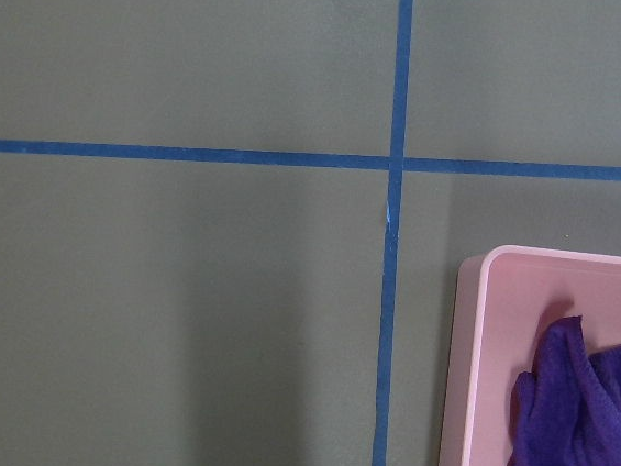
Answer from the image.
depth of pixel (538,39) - 37 centimeters
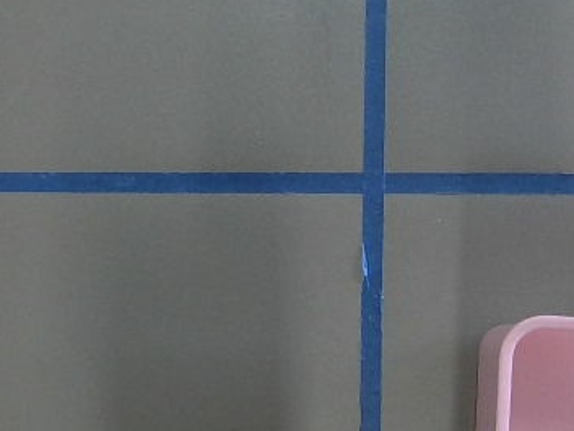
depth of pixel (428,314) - 35 centimeters
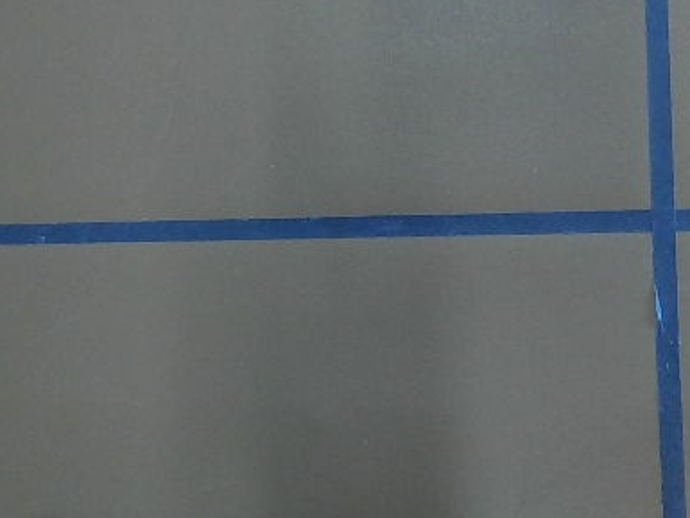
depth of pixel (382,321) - 38 centimeters
